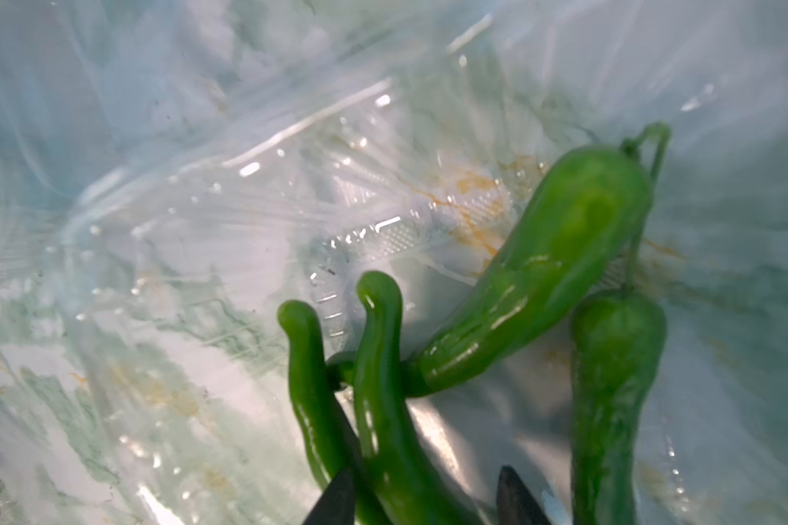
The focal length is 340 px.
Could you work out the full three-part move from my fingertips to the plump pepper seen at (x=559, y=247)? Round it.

Right 0.03 m, up 0.06 m, forward 0.01 m

